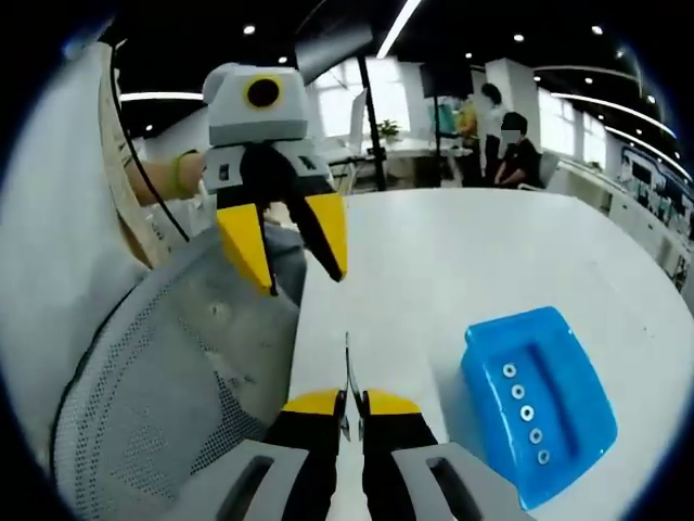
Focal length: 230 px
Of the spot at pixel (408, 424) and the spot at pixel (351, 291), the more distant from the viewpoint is the spot at pixel (351, 291).
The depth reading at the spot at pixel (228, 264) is 9.4 in.
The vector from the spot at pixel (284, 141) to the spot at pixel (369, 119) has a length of 32.0 in.
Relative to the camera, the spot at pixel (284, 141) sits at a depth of 5.8 in.
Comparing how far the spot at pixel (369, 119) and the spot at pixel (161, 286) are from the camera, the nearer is the spot at pixel (161, 286).
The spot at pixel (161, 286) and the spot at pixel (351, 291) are 9.5 in apart.
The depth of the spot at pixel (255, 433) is 7.4 in.
